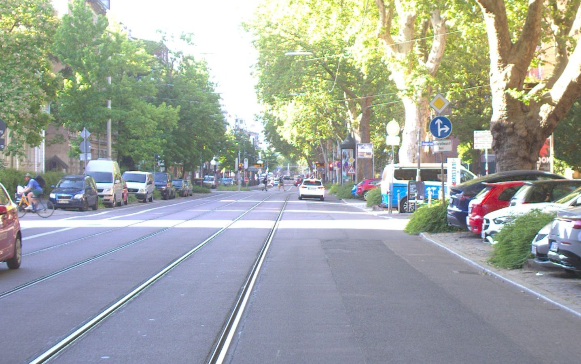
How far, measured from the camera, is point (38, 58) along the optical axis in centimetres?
7010

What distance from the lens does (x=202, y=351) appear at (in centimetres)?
1214

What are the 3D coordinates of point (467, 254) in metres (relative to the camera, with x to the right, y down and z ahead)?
(3.62, 1.46, 28.23)

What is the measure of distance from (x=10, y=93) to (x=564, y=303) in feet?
175

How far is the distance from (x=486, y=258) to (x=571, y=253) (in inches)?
305

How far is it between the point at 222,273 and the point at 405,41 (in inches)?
1925

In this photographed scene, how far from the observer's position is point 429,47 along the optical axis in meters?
71.8

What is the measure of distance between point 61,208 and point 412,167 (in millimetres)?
14767

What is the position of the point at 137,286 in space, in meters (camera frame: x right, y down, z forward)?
(-2.12, 1.43, 19.22)

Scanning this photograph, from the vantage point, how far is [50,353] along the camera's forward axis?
1204 centimetres

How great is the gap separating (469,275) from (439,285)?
244 cm

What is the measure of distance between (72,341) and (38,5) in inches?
2304

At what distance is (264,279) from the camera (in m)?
20.9

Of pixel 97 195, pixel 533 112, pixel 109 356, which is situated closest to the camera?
pixel 109 356

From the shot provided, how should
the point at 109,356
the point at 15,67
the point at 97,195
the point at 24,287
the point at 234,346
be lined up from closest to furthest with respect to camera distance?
1. the point at 109,356
2. the point at 234,346
3. the point at 24,287
4. the point at 97,195
5. the point at 15,67

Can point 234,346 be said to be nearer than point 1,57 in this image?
Yes

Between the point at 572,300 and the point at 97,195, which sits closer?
the point at 572,300

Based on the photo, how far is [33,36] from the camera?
230ft

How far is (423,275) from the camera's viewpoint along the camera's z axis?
22432 millimetres

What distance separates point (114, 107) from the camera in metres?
67.9

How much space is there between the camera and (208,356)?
1179 cm

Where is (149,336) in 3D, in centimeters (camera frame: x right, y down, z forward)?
(-135, 148, 1335)

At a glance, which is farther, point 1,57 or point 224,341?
point 1,57
